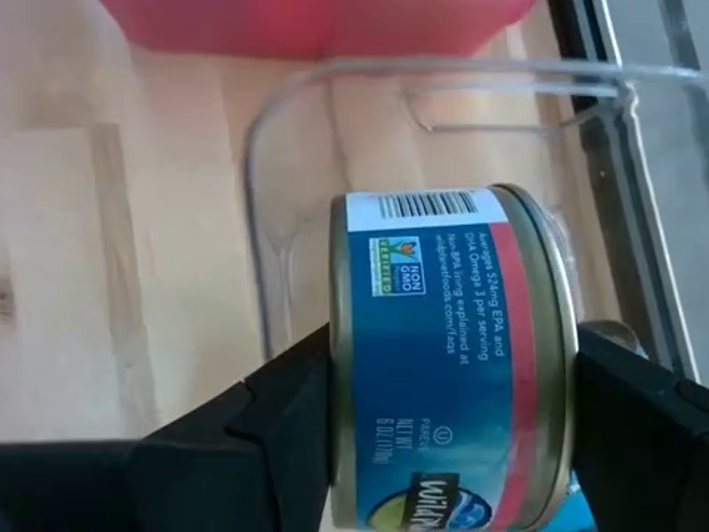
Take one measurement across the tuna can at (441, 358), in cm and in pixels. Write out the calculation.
Real span ≈ 4.3 cm
Edges: (333, 360), (574, 356)
Apparent span = √((574 − 333)² + (360 − 356)²) = 241 px
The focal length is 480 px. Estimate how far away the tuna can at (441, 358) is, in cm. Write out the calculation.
Depth = focal length × real span / apparent span = 480 × 4.3 / 241 = 8.6 cm
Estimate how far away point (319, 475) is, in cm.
8.3
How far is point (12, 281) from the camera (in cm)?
18.5
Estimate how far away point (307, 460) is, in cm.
7.6
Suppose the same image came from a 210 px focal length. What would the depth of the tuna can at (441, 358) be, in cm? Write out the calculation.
Depth = focal length × real span / apparent span = 210 × 4.3 / 241 = 3.7 cm
